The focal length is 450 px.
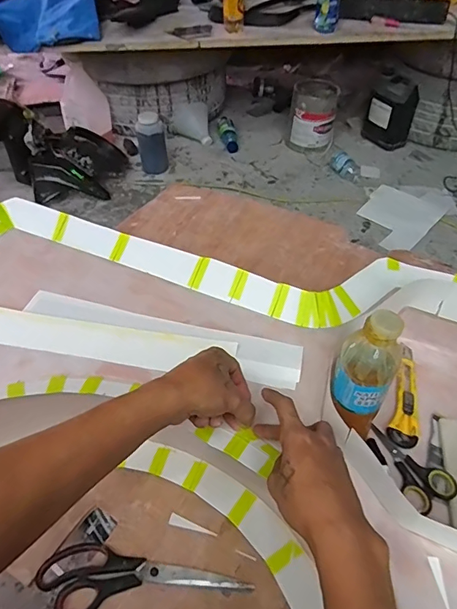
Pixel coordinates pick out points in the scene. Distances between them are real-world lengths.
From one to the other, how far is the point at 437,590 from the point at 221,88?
5.948 ft

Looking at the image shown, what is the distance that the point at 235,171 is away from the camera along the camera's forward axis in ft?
5.243

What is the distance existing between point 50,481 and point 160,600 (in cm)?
29.2

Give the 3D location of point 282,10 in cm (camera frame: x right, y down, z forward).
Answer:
(16.8, -91.8, 140.7)

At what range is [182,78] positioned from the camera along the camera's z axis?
5.249ft

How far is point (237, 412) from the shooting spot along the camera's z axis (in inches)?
17.62

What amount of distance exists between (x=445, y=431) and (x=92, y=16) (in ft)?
4.566

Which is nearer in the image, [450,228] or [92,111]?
[450,228]

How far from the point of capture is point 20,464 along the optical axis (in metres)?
0.295

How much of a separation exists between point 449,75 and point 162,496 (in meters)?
1.639

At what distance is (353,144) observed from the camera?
5.647 feet

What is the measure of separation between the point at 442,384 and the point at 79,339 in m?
0.507

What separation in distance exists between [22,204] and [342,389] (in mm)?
594

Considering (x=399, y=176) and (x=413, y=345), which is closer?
(x=413, y=345)

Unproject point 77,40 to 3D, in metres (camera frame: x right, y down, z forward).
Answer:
(-0.429, -0.750, 1.280)

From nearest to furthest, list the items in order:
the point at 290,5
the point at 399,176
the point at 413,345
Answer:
1. the point at 413,345
2. the point at 290,5
3. the point at 399,176

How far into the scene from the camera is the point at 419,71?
1.556 meters

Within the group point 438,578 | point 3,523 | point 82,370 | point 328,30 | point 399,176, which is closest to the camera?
point 3,523

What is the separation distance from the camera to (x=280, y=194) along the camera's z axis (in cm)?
149.8

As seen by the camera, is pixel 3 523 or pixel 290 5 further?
pixel 290 5

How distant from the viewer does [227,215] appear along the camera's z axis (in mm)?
1000

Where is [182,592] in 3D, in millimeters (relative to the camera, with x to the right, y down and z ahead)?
(-52, 324, 505)

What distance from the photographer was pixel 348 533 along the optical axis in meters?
0.321
